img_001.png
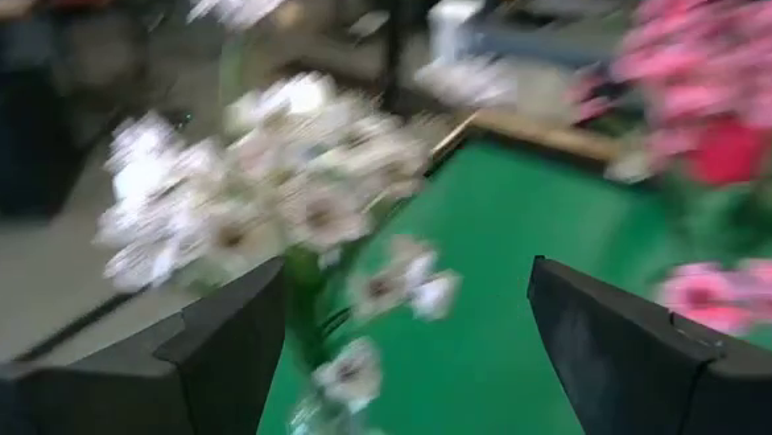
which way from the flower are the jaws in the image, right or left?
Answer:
left
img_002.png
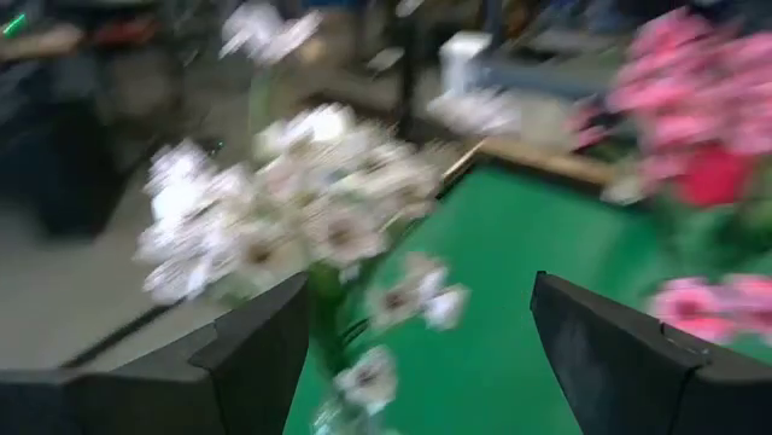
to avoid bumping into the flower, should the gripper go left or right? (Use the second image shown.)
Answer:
left
